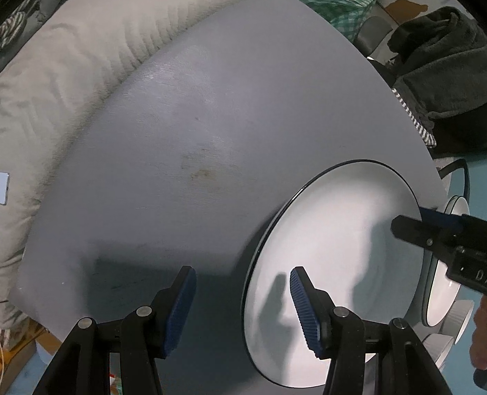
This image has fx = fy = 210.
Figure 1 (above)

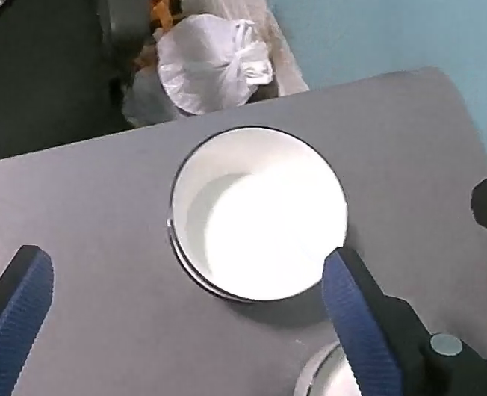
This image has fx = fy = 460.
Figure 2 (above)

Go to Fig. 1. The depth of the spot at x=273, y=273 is 0.117m.
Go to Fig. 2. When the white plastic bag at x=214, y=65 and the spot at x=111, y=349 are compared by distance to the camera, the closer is the spot at x=111, y=349.
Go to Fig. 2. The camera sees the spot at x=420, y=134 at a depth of 0.429m.
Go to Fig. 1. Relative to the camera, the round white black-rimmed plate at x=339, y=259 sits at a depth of 0.135m.
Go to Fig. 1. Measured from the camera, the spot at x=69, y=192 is 0.103m away.
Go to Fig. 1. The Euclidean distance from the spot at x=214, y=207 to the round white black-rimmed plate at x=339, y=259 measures 0.095m.
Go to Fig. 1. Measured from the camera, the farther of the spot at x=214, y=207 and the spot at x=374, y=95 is the spot at x=374, y=95.
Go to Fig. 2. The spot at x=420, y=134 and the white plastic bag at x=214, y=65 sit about 0.444m from each other.
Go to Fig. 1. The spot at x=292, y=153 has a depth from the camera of 0.138m.
